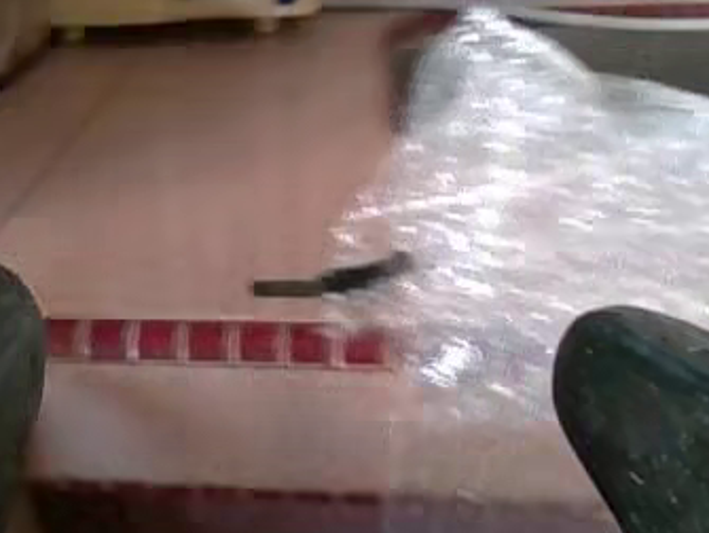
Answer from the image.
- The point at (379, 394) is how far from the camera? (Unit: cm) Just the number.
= 31.6
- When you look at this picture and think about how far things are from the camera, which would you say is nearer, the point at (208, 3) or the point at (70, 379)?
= point at (70, 379)
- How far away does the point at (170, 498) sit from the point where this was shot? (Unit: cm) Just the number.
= 36.2
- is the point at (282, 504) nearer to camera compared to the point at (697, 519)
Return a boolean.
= false
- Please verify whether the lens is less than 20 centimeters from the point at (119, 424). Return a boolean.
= false
